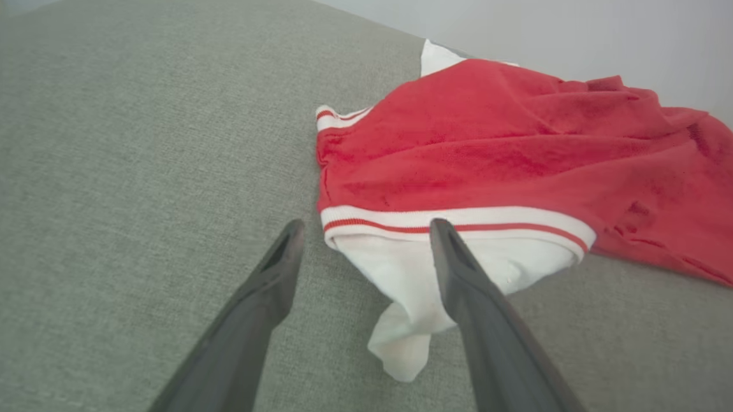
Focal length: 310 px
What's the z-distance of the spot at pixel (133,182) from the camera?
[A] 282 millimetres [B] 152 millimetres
B
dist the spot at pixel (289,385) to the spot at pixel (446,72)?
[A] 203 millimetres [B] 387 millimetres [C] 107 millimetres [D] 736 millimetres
A
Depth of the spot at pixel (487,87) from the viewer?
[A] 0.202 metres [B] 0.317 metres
A
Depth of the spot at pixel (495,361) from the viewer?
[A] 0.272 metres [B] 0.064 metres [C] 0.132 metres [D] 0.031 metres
B
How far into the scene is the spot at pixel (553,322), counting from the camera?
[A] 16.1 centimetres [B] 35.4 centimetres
A
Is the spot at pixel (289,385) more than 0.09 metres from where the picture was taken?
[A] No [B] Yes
B
